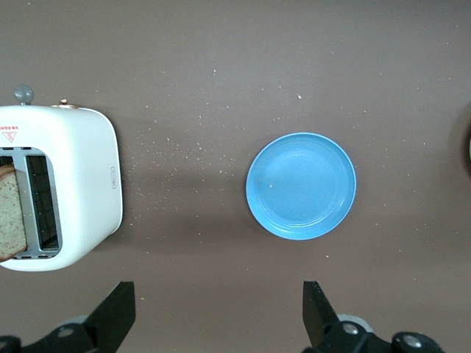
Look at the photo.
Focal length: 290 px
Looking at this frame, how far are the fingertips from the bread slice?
approx. 33.1 centimeters

